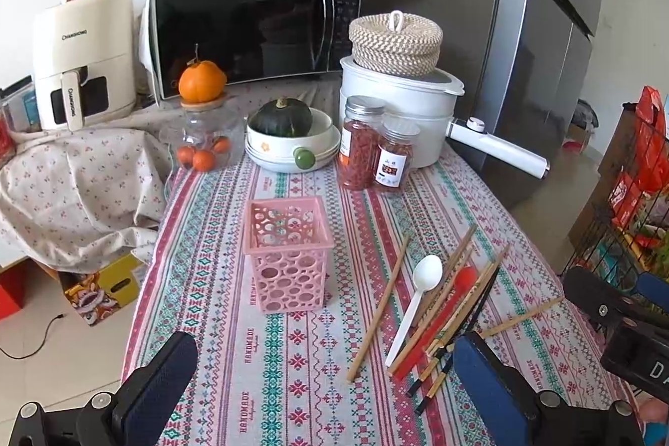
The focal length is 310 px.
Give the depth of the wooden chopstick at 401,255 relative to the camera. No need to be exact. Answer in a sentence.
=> The wooden chopstick at 401,255 sits 40 cm from the camera.
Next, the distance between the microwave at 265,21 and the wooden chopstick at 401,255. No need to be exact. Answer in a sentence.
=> The segment joining the microwave at 265,21 and the wooden chopstick at 401,255 has a length of 52 cm.
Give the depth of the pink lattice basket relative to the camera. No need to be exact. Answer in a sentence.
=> Along the camera's viewing axis, the pink lattice basket is 28 cm out.
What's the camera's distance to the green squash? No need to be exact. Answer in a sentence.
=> The green squash sits 47 cm from the camera.
